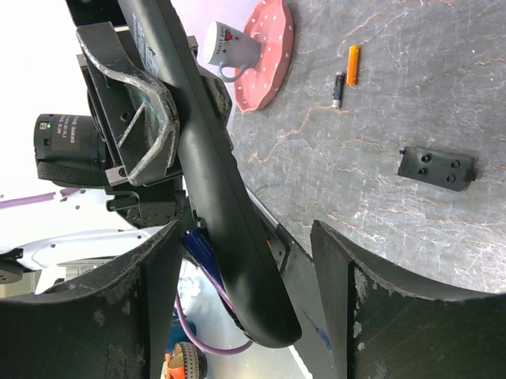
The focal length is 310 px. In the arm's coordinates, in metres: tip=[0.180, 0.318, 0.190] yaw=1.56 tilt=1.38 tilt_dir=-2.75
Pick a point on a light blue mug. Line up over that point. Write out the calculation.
Light blue mug: pixel (229, 47)
Going straight down, the gripper lands at: (465, 238)
Offset right in the image ~ -0.277 m
Offset up in the image ~ 0.340 m
Image right, in the arm's axes = (cos(yaw), sin(yaw)) = (cos(1.56), sin(1.56)) = (0.011, 1.000)
Image up, in the arm's axes = (-sin(yaw), cos(yaw)) = (-1.000, 0.011)
Move = offset right * image right + offset up * image up = -0.277 * (0.011, 1.000) + 0.340 * (-1.000, 0.011) = (-0.343, -0.273) m
New position = tip + move = (0.180, 0.318) + (-0.343, -0.273) = (-0.163, 0.045) m
Distance to move = sqrt((-0.343)**2 + (-0.273)**2) = 0.438 m
Lined up before moving (within 0.02 m)? 0.438 >= 0.02, so no
